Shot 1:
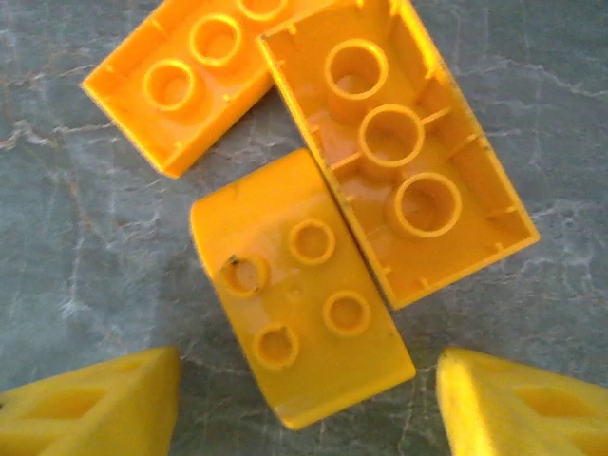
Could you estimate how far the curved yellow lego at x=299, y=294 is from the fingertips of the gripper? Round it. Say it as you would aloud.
One inch

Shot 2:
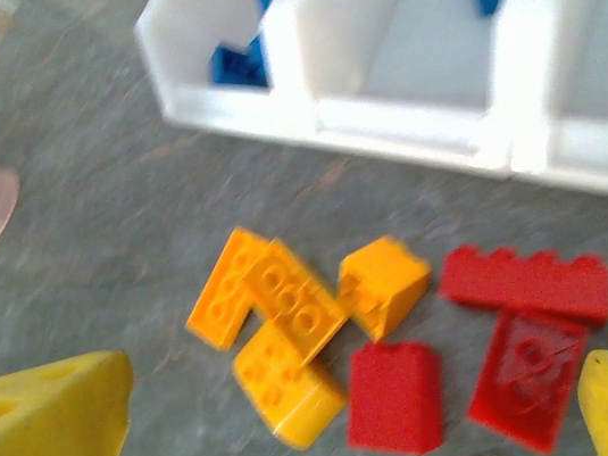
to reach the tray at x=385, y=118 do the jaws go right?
Yes

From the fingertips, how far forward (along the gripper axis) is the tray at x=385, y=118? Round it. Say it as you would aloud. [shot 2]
Six inches

